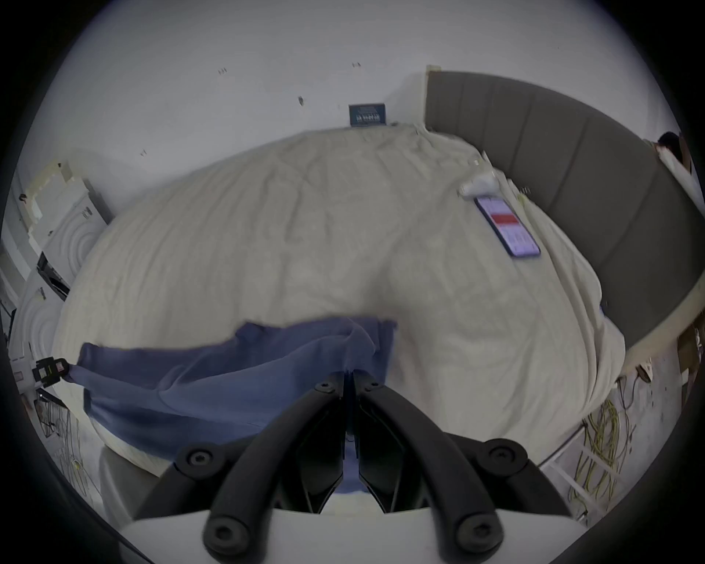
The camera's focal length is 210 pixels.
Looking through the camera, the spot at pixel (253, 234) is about 359 mm away.
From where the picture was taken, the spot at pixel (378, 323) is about 241 mm away.
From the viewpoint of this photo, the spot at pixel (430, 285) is 269 mm away.
